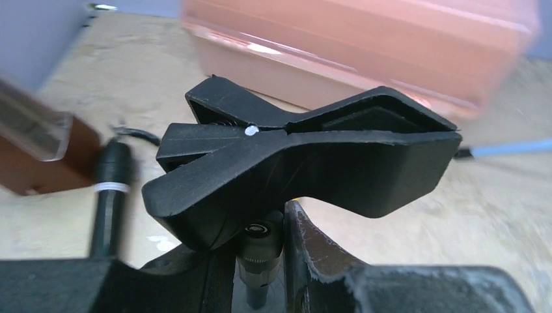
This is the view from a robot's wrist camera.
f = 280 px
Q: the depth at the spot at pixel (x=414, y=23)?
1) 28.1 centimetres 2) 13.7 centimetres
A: 1)
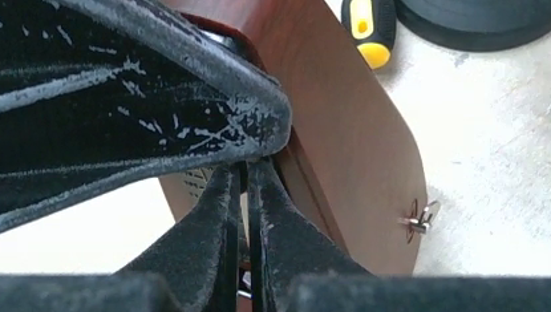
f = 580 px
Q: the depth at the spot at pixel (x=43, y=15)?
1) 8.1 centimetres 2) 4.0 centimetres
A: 1)
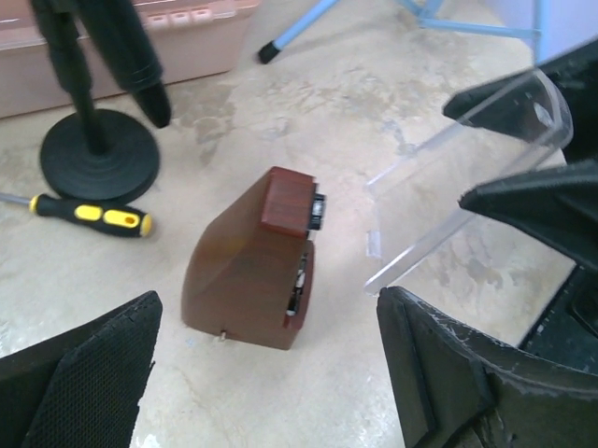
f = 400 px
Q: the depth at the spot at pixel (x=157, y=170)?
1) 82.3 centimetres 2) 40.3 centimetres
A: 2)
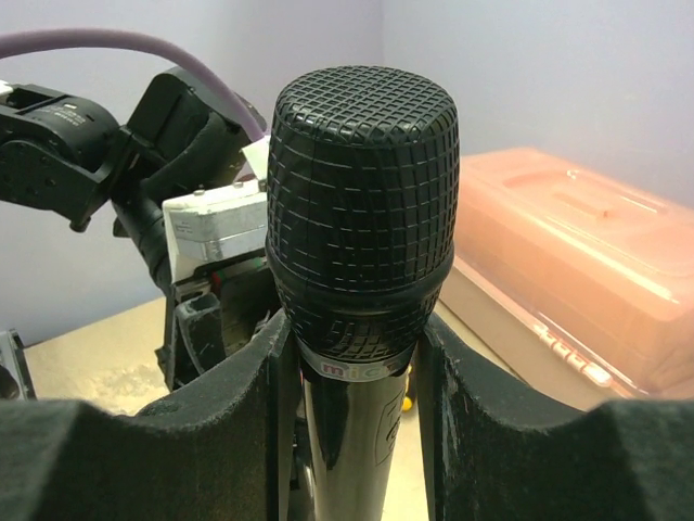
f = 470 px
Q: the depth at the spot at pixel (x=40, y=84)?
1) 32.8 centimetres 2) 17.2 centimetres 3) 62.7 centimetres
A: 3)
